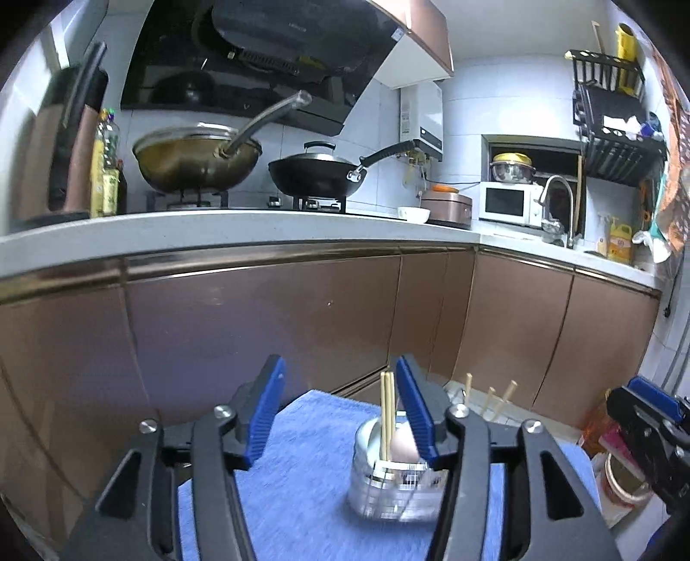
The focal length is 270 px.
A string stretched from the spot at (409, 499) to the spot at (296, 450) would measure 20.0 cm.
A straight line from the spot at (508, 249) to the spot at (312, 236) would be 89.7 cm long.
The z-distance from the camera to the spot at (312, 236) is 42.8 cm.
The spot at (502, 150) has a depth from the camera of 139.0 cm.
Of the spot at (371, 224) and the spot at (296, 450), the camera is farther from the spot at (371, 224).
